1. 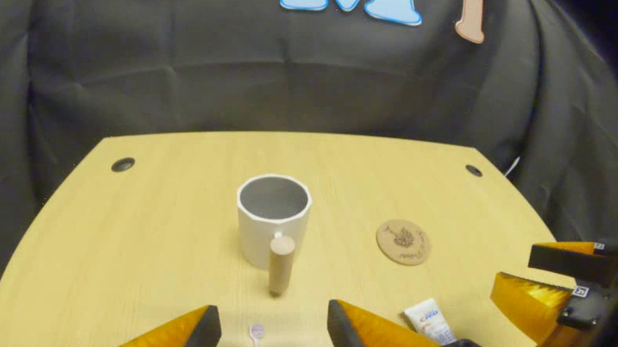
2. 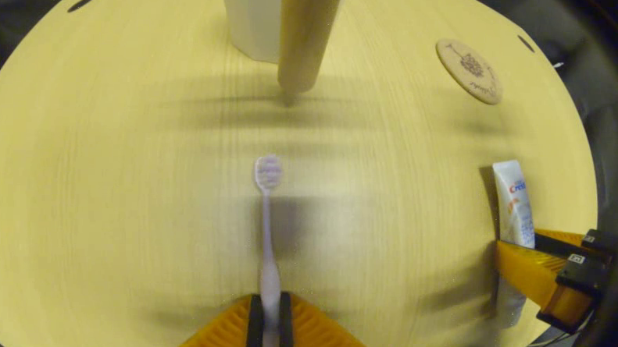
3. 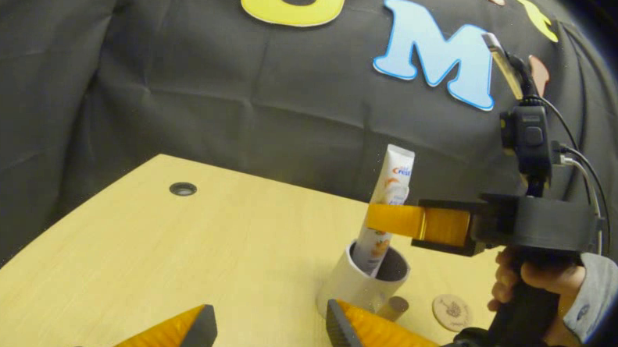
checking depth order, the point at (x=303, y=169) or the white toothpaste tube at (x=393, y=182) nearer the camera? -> the white toothpaste tube at (x=393, y=182)
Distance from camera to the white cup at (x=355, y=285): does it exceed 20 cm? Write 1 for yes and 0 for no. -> 1
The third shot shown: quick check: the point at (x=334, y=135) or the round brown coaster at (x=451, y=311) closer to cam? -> the round brown coaster at (x=451, y=311)
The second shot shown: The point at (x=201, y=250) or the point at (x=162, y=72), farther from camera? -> the point at (x=162, y=72)
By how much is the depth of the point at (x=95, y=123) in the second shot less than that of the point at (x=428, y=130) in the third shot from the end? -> 61.9 cm
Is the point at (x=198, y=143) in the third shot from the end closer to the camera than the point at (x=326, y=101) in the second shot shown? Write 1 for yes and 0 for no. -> 0
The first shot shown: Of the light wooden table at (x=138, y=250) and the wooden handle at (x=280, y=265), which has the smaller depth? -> the wooden handle
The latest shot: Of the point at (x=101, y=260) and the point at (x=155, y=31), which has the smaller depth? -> the point at (x=101, y=260)
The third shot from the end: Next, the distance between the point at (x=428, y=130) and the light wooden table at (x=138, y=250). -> 84.8 cm
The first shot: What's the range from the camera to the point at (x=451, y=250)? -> 35.1 cm
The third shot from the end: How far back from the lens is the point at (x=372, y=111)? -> 70.5 cm
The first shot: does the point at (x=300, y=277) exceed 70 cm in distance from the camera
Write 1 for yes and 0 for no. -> 0
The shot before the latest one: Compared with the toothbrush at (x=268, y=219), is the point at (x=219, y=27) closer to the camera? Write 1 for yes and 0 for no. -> 0
